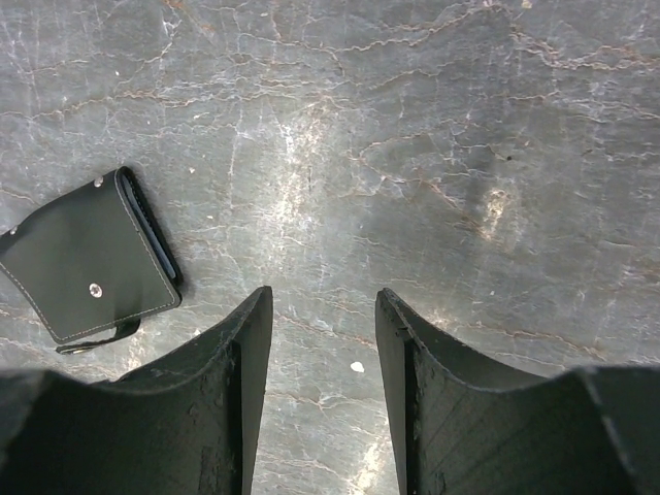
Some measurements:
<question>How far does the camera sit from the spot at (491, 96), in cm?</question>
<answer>about 16.4 centimeters</answer>
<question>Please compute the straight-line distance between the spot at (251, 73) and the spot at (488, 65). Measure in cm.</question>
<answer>about 10.5 centimeters</answer>
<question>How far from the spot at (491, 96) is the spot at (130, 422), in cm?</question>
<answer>about 16.9 centimeters</answer>
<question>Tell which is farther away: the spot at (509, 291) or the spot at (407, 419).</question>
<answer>the spot at (509, 291)</answer>
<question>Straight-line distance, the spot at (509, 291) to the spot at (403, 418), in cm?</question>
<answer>about 11.2 centimeters</answer>
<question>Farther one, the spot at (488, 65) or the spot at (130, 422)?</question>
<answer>the spot at (488, 65)</answer>
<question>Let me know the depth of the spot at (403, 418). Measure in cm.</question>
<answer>about 9.5 centimeters</answer>
